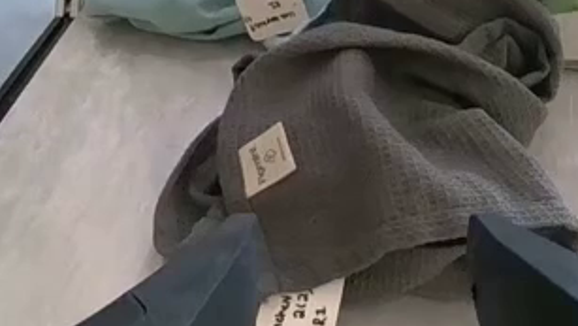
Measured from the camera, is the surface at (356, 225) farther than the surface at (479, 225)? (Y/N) Y
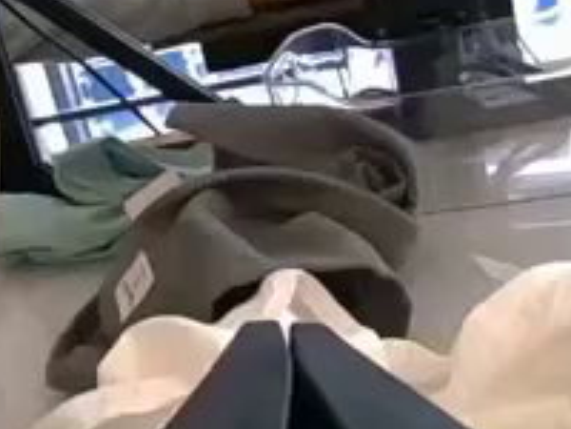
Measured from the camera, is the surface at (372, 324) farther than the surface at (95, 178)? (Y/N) N
